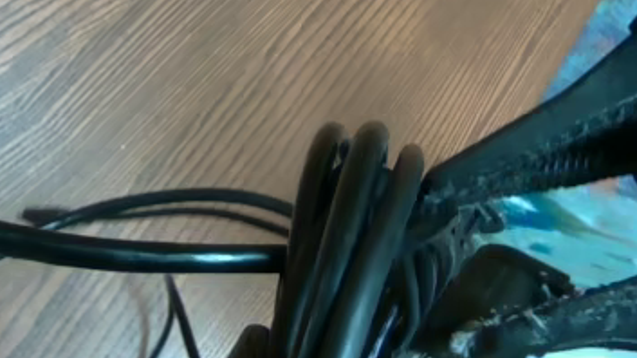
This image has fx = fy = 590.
<question>Check whether the spot at pixel (219, 188) lies at a greater depth than the spot at pixel (363, 217). (yes/no)</question>
<answer>Yes.</answer>
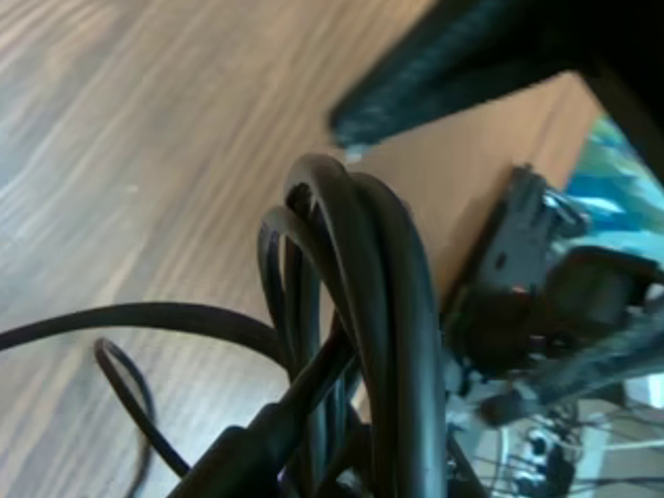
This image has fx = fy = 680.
<question>Check whether the spot at pixel (295, 1) lies at a greater depth than the spot at pixel (608, 131). (yes/no)</question>
<answer>No.</answer>
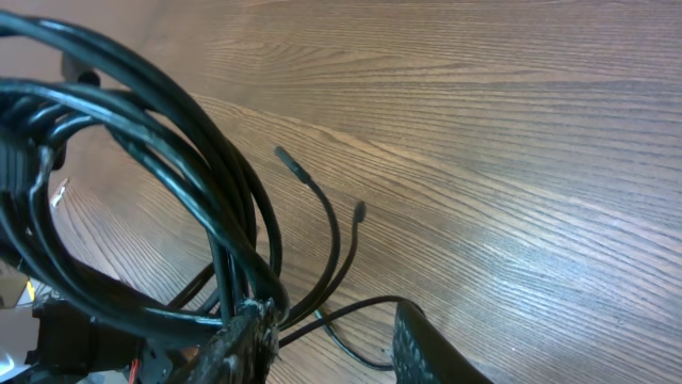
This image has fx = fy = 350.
<question>Check whether the spot at pixel (564, 97) lies at a greater depth than the spot at pixel (644, 303). (yes/no)</question>
<answer>Yes.</answer>
